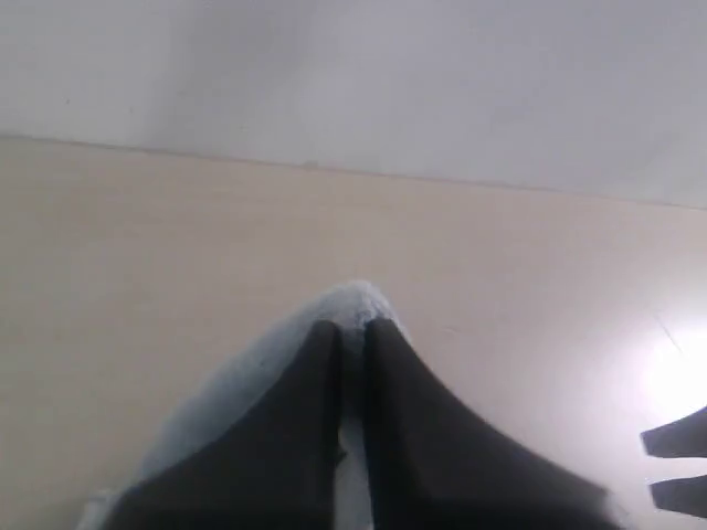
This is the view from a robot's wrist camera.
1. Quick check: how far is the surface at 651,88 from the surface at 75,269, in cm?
77.5 cm
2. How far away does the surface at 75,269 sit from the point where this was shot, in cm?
44.1 cm
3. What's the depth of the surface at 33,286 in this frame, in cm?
41.6 cm
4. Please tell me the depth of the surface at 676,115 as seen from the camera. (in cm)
87.7 cm
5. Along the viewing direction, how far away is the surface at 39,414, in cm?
36.7 cm
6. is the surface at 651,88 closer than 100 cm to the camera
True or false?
True
